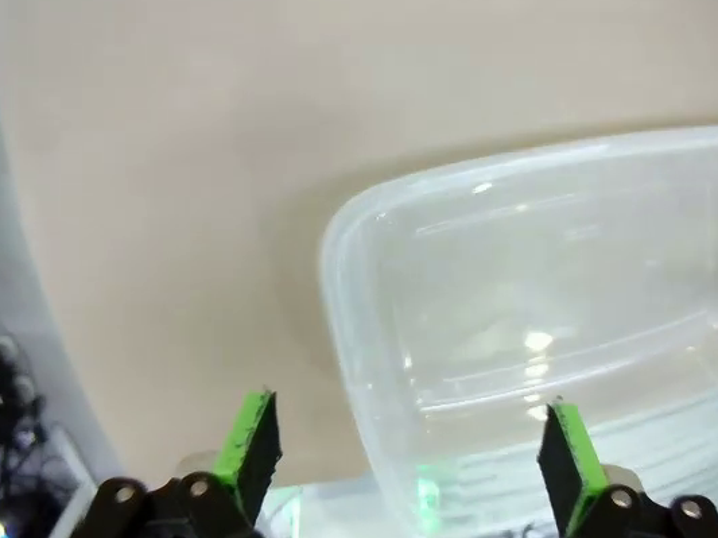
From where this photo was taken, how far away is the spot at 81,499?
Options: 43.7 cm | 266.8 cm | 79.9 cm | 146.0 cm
146.0 cm
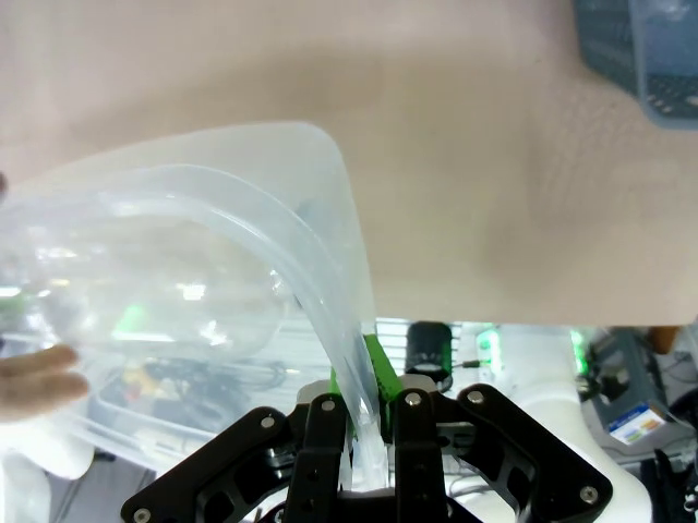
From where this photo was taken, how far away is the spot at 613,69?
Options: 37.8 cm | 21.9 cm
21.9 cm
